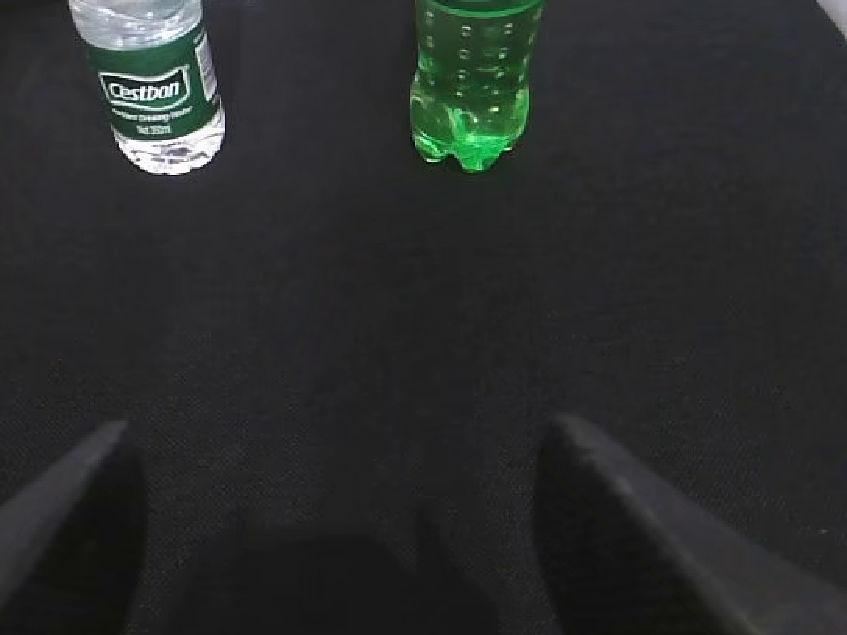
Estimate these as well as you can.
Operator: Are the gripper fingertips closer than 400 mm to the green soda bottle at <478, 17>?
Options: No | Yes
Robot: Yes
